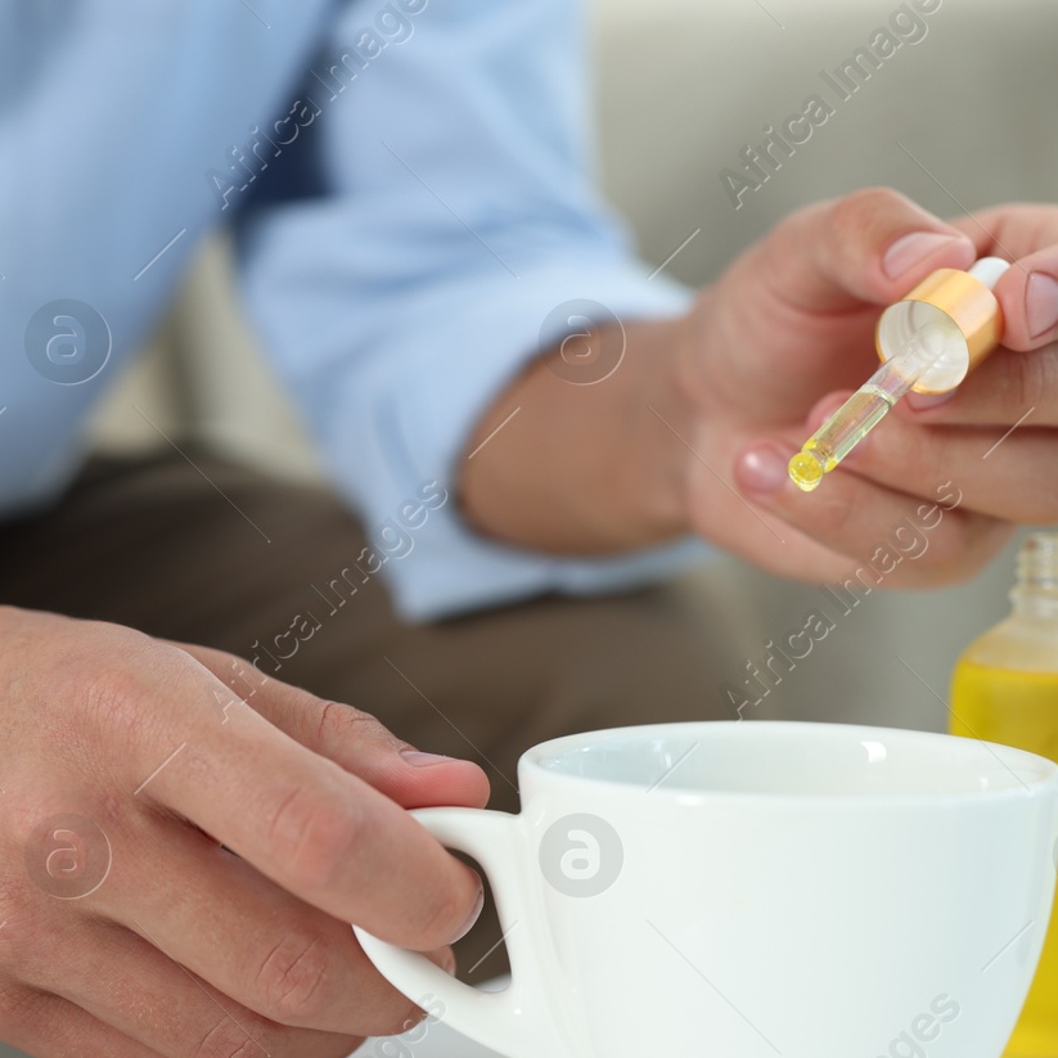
Tell me how far into the scene the point at (861, 972) sits, measured from the camera. Measure in cm.
Answer: 47.3
Could you figure out which of the white ceramic cup seen at (764, 939) and the glass dropper pipette seen at (912, 359) is farther away?
Answer: glass dropper pipette
how far away is the cup rim seen at (766, 729) from the camera in this shot
Measure in cm.
Answer: 52.6
Find the depth of the point at (608, 909). Measure in cm.
Answer: 48.4
